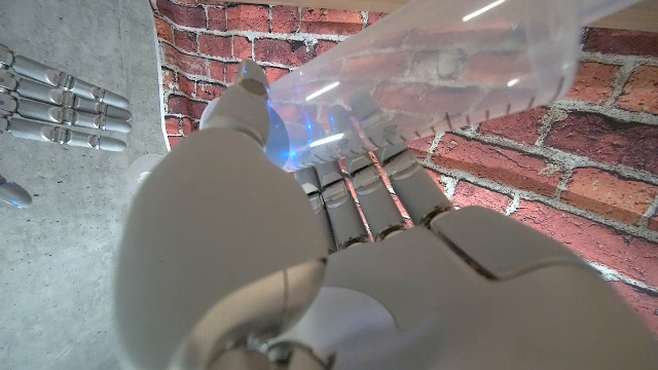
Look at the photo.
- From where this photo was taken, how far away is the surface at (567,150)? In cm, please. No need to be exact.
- 35 centimetres.
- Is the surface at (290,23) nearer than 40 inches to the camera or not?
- Yes.
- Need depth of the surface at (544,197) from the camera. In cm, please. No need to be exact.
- 37 centimetres.
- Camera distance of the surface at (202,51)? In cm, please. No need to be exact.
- 81 centimetres.
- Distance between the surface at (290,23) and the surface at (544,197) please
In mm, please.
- 672 millimetres.
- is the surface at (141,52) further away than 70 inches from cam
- No.
